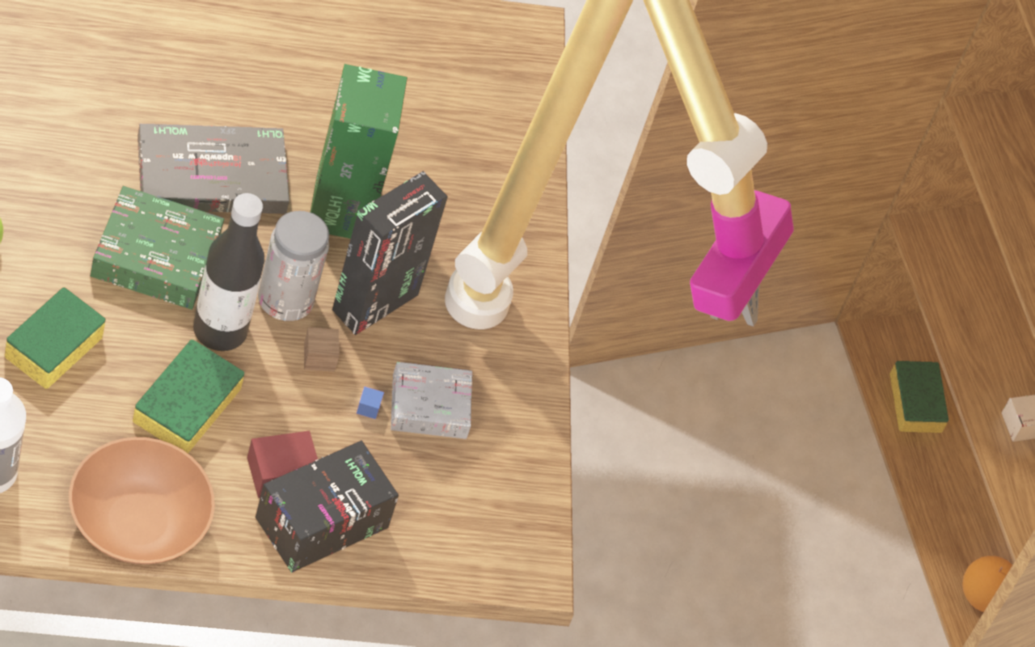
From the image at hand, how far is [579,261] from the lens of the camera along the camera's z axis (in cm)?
487.7

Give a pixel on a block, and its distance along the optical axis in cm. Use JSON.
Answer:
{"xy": [369, 403], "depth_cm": 383.5}

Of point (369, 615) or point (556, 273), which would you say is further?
point (369, 615)

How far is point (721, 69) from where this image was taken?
167.97 inches

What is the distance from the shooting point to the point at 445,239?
4000mm

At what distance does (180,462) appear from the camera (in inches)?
147.05

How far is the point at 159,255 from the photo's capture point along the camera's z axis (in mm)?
3870

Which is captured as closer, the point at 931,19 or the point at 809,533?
the point at 931,19

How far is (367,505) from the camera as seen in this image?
3707 mm

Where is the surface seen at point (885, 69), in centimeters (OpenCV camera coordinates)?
(45.0, -31.1, 438.3)

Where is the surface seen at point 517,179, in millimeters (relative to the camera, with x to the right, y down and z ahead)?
(0, -149, 3730)

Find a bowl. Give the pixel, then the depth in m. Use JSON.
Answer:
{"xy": [141, 501], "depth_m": 3.735}

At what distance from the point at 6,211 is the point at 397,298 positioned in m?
0.44

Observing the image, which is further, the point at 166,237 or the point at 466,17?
the point at 466,17

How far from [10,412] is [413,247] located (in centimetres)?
48.6

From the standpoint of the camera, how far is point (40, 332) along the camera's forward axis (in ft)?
12.42

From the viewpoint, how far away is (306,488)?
3.70m

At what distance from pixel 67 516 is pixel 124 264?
302 mm

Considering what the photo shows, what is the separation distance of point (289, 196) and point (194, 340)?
25.1cm
